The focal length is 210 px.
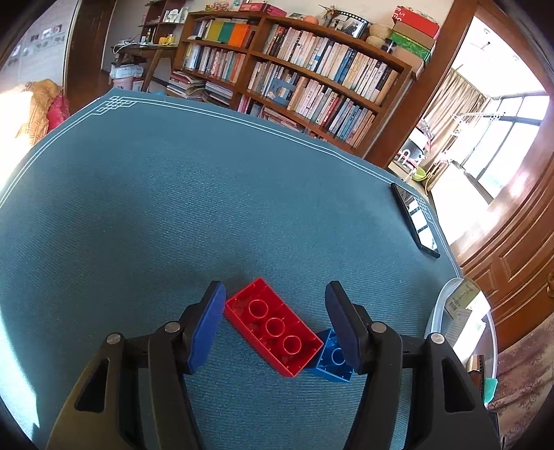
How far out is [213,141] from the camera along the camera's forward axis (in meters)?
0.26

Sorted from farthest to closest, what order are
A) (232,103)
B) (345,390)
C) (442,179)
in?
1. (442,179)
2. (232,103)
3. (345,390)

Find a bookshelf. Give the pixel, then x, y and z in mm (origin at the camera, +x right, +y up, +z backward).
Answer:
(294, 69), at (111, 835, -866)

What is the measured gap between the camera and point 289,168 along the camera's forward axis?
274mm

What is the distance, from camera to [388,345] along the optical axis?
0.210ft

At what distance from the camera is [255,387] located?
0.357 feet

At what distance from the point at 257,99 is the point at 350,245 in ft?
3.67

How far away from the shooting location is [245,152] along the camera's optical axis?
0.864 ft

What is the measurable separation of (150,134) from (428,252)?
0.45 meters

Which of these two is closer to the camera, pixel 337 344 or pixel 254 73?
pixel 337 344

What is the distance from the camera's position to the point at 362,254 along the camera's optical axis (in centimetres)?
22.1

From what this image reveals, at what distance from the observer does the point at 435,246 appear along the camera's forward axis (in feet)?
0.96

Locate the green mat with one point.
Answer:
(156, 208)

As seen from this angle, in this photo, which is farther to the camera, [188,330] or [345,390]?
[345,390]

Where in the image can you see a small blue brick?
[329, 362]

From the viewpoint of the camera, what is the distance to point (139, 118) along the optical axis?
0.785 ft

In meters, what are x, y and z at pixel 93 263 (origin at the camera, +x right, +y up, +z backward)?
(-0.133, -0.024, -0.114)

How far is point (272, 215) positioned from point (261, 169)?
7.5 centimetres

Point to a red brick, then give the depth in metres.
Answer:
(274, 327), 0.123 metres

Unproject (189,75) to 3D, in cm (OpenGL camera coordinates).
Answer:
(-62.5, 115.3, -117.9)

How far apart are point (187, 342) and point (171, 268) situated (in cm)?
8.3
